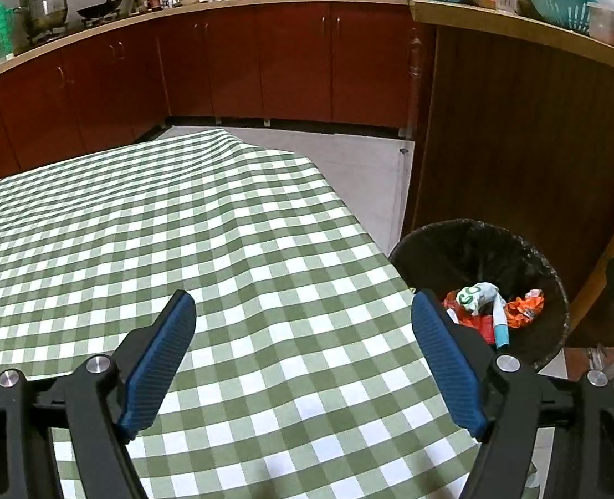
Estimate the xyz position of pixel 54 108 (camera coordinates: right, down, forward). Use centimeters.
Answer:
(-110.9, -57.6, 109.9)

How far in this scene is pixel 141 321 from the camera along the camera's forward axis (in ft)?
0.794

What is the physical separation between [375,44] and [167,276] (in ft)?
5.231

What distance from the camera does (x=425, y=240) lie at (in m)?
0.403

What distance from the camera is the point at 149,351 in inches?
3.21

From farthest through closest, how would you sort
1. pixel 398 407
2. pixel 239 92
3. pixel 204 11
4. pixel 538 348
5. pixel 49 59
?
pixel 239 92 → pixel 204 11 → pixel 49 59 → pixel 538 348 → pixel 398 407

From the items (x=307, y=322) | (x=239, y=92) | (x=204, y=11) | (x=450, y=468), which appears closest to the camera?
(x=450, y=468)

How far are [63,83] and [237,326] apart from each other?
1552 millimetres

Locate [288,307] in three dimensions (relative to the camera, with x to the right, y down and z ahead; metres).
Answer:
(-0.013, 0.042, 0.246)

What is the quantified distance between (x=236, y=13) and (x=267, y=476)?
1883 mm

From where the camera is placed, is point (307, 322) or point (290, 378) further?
point (307, 322)

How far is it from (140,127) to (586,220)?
2056mm

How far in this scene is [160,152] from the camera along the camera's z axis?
0.492 metres

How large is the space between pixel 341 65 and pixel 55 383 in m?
1.773

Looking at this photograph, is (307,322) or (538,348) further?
(538,348)

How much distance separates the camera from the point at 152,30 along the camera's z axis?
1.543m

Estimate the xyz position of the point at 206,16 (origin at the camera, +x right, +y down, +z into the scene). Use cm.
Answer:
(-55.1, -123.7, 148.0)

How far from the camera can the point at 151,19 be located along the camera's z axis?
4.892 feet

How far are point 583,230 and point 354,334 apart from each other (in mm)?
744

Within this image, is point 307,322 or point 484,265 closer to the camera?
point 307,322

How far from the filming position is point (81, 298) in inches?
10.09

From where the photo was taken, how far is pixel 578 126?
1.582 feet

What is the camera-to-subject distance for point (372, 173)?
1524mm
